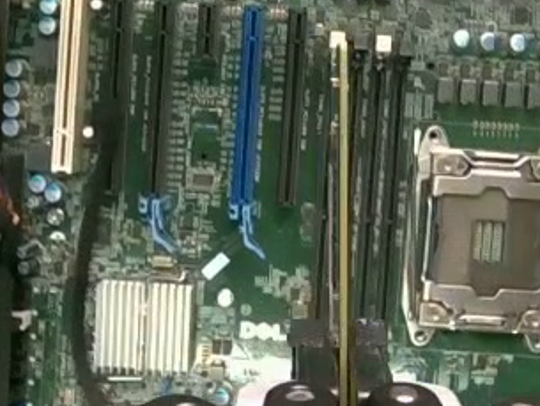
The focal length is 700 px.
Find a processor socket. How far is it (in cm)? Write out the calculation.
Pixel: (487, 231)
Edge pixels: (483, 330), (491, 151)
Apparent size = √((491 − 483)² + (330 − 151)²) = 179 px
Physical size ≈ 8.4 cm
Depth = focal length × physical size ÷ apparent size = 700 × 8.4 ÷ 179 = 32.8 cm
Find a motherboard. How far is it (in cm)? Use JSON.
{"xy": [192, 54], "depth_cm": 32.9}
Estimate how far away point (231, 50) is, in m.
0.329
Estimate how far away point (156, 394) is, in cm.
33.0
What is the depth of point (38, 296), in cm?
33.2
